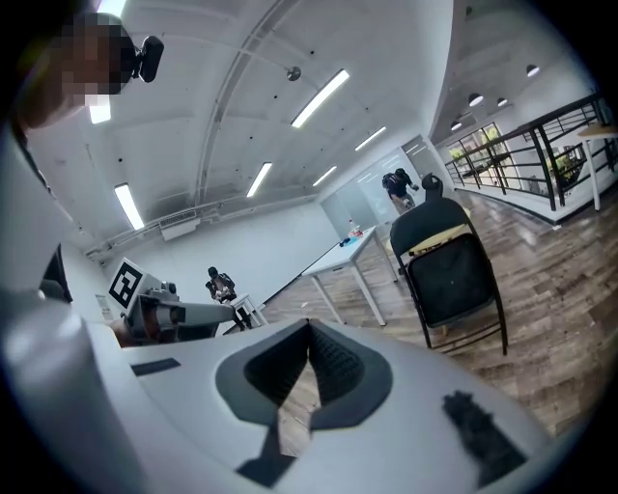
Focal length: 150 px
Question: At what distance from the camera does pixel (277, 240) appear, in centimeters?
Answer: 492.5cm

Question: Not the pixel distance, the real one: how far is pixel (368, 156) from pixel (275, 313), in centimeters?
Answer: 611.0cm

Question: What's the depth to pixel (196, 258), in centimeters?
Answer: 327.8cm

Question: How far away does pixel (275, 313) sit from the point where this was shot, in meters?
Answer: 2.993m

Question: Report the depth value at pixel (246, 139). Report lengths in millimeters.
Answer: 2693mm

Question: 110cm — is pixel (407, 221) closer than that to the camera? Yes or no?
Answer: yes

